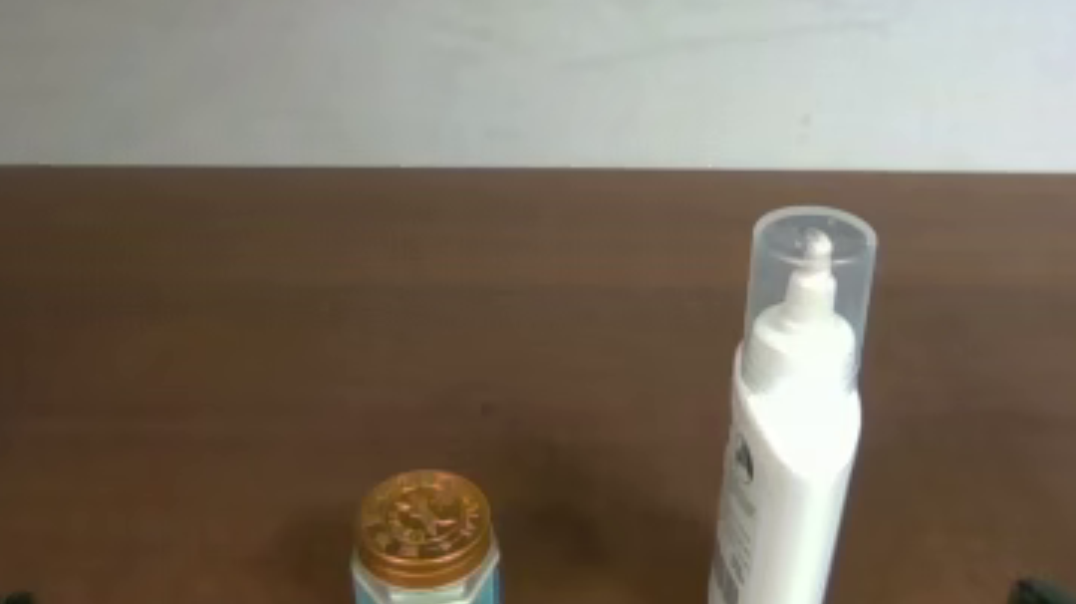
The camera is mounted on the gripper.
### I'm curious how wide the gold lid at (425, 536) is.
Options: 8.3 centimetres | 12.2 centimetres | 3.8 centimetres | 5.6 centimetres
3.8 centimetres

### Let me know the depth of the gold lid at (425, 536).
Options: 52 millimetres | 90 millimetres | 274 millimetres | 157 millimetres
274 millimetres

